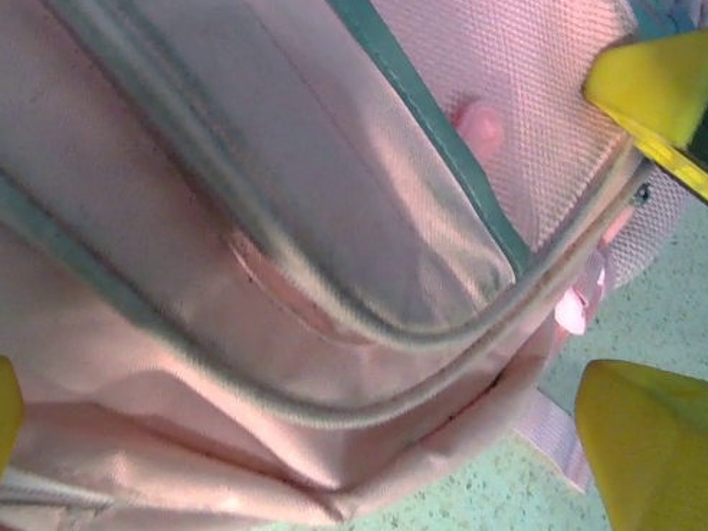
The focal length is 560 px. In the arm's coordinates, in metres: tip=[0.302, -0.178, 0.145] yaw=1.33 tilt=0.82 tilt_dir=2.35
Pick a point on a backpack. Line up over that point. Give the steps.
Backpack: at (256, 337)
Going straight down, the gripper lands at: (235, 373)
Gap right in the image: about 0.005 m
Gap up in the image: about 0.006 m
Image right, in the arm's axes = (cos(yaw), sin(yaw)) = (cos(1.33), sin(1.33)) = (0.238, 0.971)
Image up, in the arm's axes = (-sin(yaw), cos(yaw)) = (-0.971, 0.238)
Move = gap right * image right + gap up * image up = 0.005 * (0.238, 0.971) + 0.006 * (-0.971, 0.238) = (-0.005, 0.006) m
Target = tip + move = (0.302, -0.178) + (-0.005, 0.006) = (0.297, -0.172) m
Distance to move = sqrt((-0.005)^2 + 0.006^2) = 0.008 m
Lined up before moving (within 0.02 m)? 0.008 < 0.02, so yes
